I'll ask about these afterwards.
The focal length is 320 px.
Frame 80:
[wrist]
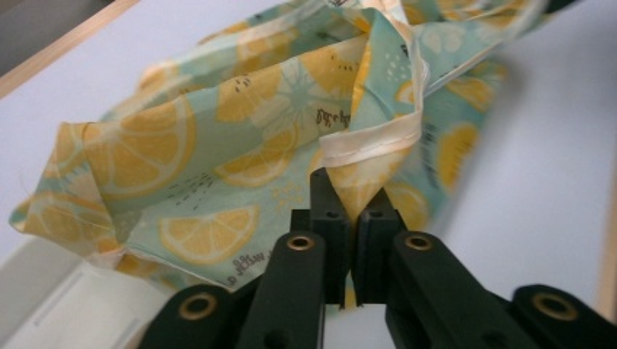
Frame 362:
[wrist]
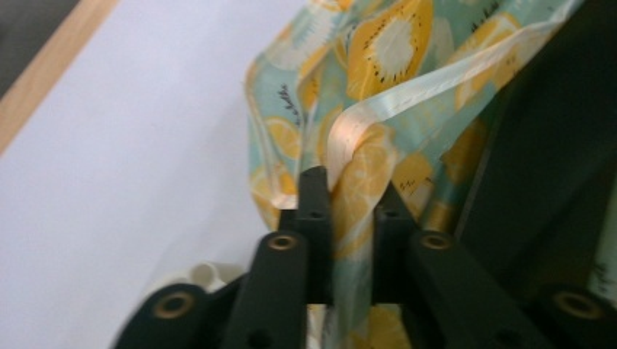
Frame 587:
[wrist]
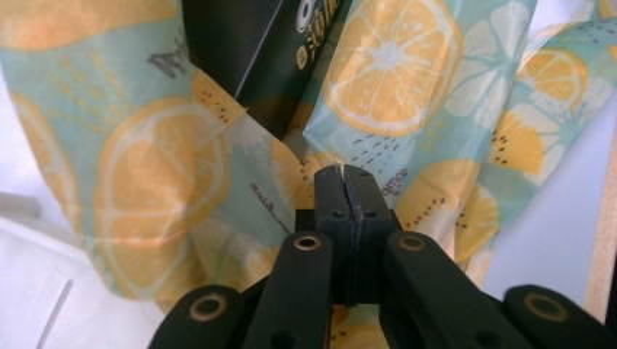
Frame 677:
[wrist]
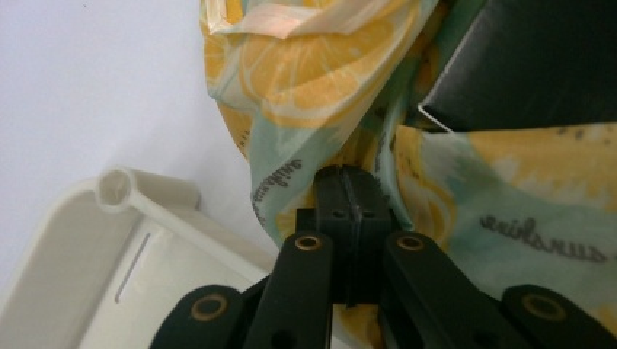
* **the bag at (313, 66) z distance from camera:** 2.9 in.
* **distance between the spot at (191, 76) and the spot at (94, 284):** 4.1 in.
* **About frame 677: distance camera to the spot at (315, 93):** 2.9 in.
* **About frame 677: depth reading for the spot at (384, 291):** 3.1 in.
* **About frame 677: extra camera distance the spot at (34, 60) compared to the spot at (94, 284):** 1.7 in.
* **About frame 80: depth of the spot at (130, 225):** 5.9 in.
